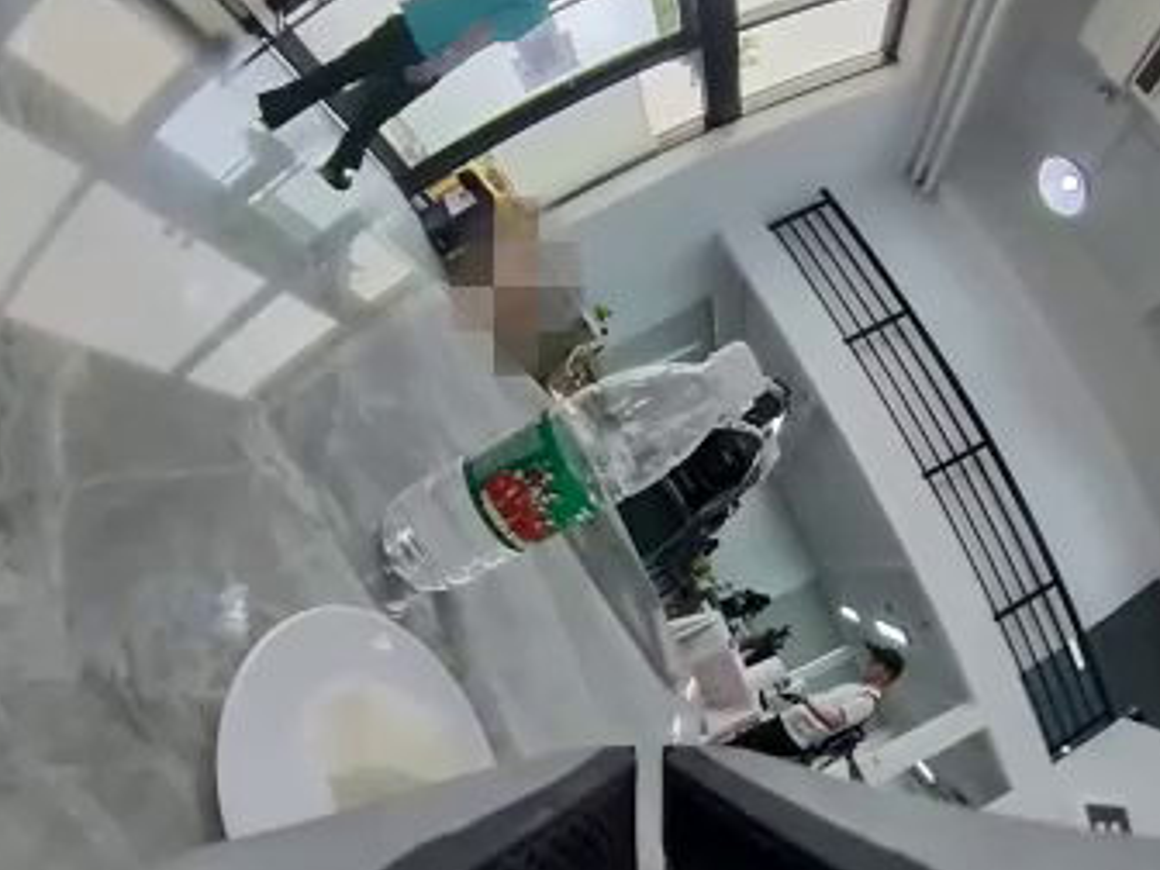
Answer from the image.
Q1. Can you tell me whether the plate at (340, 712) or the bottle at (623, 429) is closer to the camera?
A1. the plate

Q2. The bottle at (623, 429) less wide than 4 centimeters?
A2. no

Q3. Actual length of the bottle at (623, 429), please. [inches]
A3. 9.4 inches

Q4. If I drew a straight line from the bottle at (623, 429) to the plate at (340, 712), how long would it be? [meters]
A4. 0.199 meters

